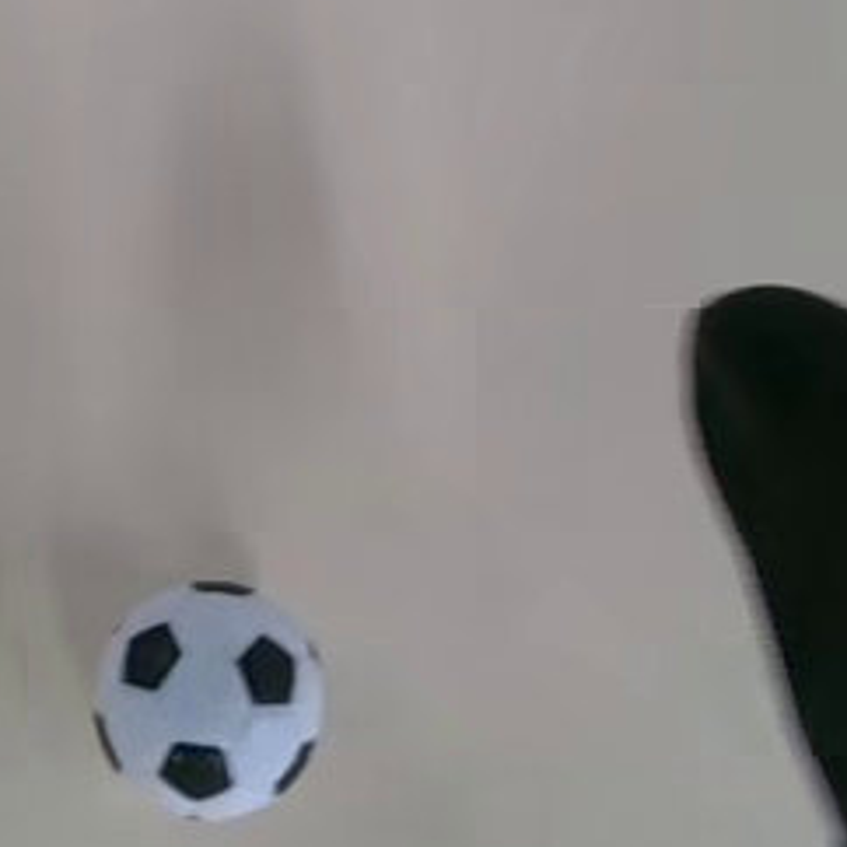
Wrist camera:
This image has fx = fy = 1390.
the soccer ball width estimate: 2.3 cm
